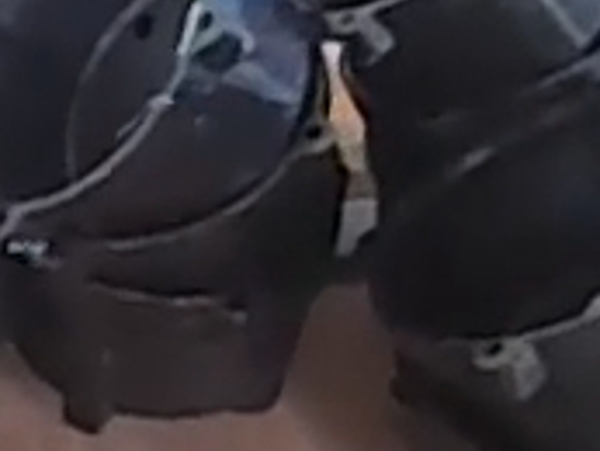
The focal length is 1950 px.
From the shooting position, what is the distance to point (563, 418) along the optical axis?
1.974 feet

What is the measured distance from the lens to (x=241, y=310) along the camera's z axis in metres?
0.672

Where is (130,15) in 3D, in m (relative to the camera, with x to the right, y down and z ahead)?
(-0.063, -0.078, 0.720)

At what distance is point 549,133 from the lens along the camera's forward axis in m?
0.671

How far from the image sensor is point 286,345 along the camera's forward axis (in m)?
0.737

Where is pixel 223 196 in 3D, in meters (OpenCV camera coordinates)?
(-0.025, -0.010, 0.636)

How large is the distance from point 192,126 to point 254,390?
0.454 ft

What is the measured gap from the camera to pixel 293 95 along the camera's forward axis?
0.641 metres

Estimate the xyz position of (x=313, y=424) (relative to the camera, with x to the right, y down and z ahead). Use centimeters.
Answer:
(0.5, 7.5, 74.1)

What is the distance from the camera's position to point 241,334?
0.680 m

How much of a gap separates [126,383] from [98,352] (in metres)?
0.017

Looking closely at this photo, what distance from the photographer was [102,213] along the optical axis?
613mm

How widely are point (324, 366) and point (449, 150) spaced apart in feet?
0.380

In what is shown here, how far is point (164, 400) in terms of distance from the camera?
694 mm

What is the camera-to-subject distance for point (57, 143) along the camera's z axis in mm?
717
